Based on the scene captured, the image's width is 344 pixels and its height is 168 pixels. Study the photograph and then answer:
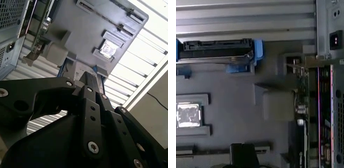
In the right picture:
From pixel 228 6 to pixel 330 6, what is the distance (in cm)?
14.4

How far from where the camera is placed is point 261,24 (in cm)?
37.6

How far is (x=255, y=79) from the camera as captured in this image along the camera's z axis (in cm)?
37.2

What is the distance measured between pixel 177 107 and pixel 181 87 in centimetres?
3.0

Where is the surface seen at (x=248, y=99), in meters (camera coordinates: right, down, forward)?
(-0.018, 0.022, 0.370)

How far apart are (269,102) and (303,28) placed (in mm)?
187

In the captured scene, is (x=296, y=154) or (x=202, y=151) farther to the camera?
(x=202, y=151)

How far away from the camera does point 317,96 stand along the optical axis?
38.4 cm

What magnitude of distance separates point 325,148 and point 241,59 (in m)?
0.205

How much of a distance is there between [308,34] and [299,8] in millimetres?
41

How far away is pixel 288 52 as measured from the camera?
382 mm

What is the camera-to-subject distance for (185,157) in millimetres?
342

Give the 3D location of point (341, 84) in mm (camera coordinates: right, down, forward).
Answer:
(96, 0, 314)

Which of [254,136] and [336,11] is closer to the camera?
[336,11]

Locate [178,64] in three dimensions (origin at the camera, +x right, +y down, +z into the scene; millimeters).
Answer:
(-77, -19, 229)

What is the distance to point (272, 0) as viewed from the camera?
1.237ft

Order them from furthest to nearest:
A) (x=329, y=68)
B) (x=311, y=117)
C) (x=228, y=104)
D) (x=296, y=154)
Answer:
(x=311, y=117), (x=228, y=104), (x=329, y=68), (x=296, y=154)

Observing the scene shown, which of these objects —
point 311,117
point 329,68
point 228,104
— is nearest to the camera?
point 329,68

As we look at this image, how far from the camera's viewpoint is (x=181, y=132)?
0.350 meters

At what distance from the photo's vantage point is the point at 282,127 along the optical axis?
38.0cm

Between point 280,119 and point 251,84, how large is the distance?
138mm

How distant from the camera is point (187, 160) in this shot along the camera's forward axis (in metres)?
0.355

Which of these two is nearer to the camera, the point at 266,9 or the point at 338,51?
the point at 338,51
